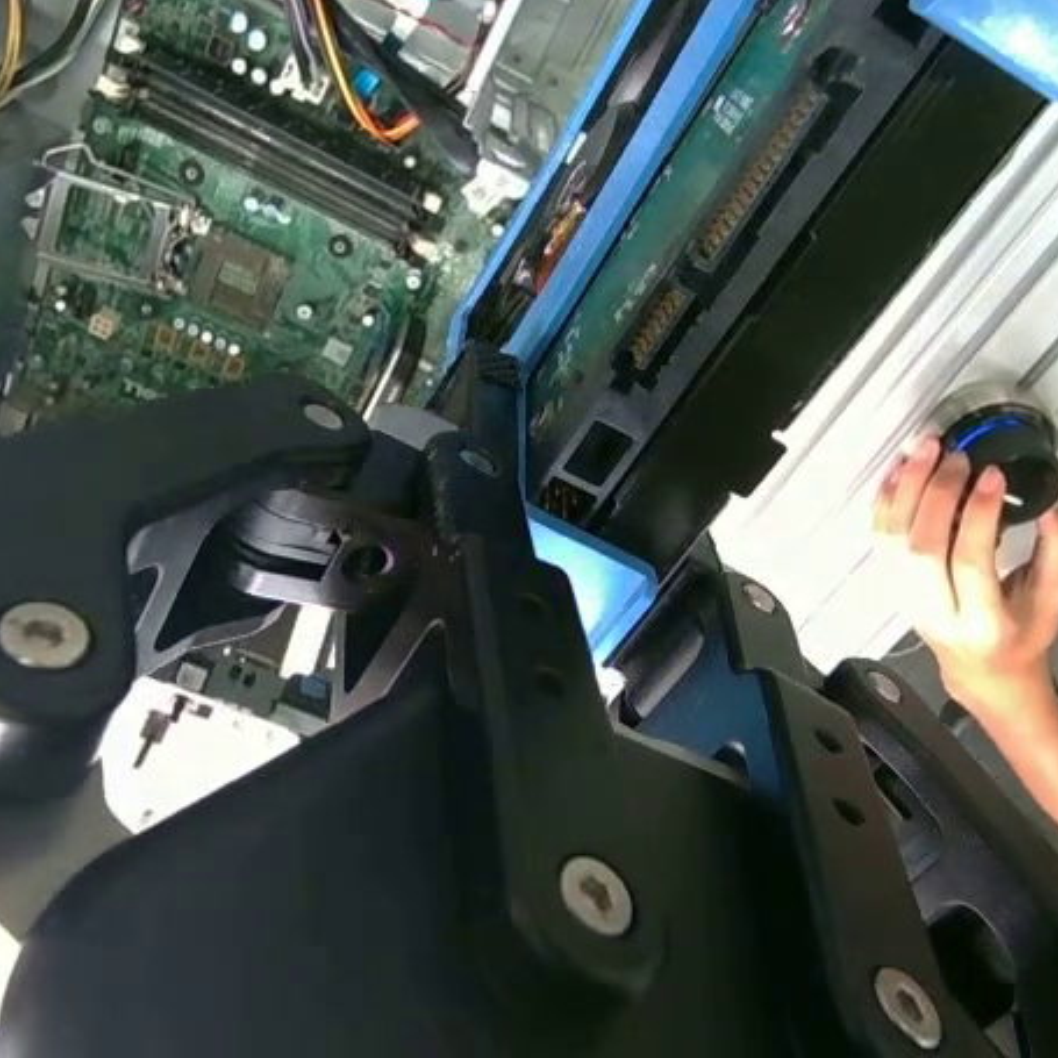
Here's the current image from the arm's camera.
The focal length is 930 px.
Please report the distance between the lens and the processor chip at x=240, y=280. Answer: about 0.452 meters
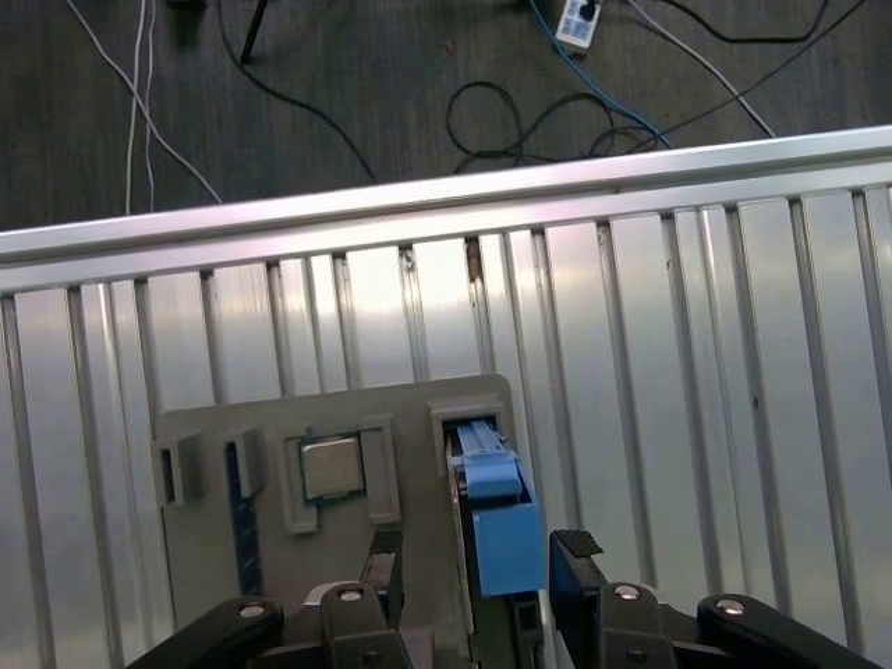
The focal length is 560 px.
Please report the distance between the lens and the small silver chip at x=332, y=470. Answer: about 0.310 meters
